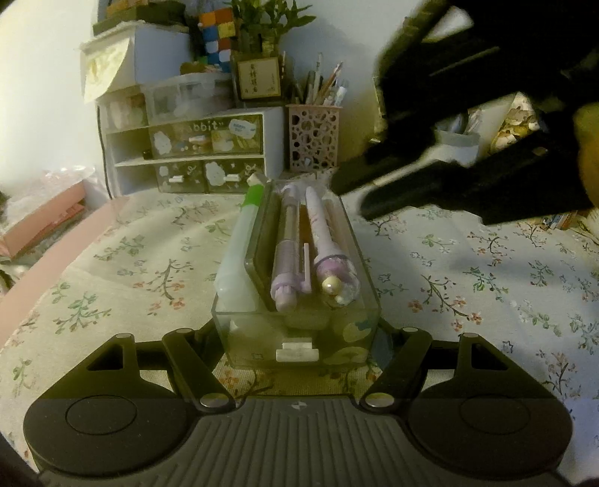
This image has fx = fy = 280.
### which one is more distant pixel (267, 170) or pixel (427, 190)
Pixel (267, 170)

### which one is more distant pixel (290, 166) or pixel (165, 145)
Pixel (290, 166)

### which one is more distant pixel (150, 343) or pixel (136, 332)
Pixel (136, 332)

### Could you estimate how far pixel (442, 156) is from the camera? [cm]
26.5 centimeters

### How far is pixel (427, 190) from pixel (165, 145)? [cm]
29.4 centimeters

### Judging from the image, how far is pixel (267, 170) from pixel (150, 343)? [cm]
24.3 centimeters

